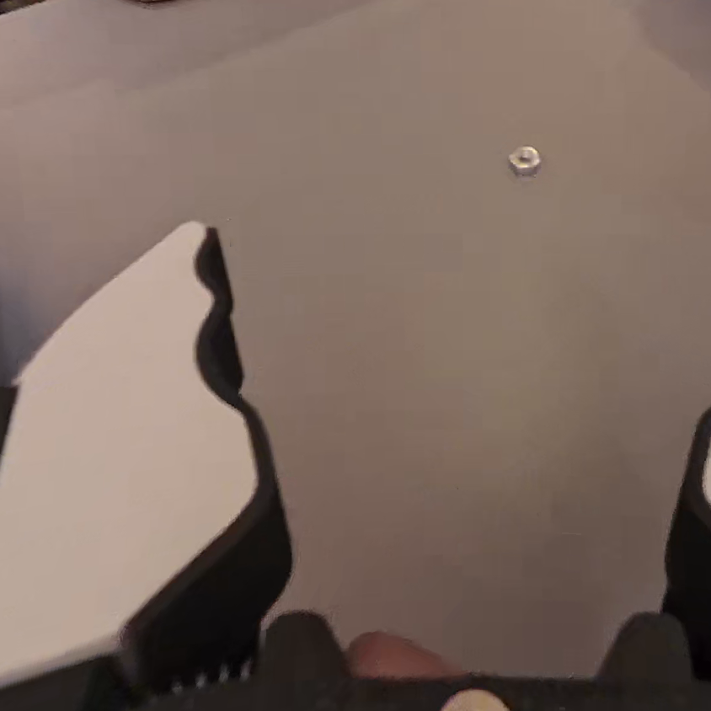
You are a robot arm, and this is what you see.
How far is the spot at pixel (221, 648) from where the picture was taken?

3 inches

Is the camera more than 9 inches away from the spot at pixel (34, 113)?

yep

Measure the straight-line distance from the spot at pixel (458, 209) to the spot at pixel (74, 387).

9 inches

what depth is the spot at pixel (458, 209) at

12 inches

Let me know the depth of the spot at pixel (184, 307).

4 inches

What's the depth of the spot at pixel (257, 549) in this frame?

3 inches

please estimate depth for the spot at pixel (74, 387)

4 inches

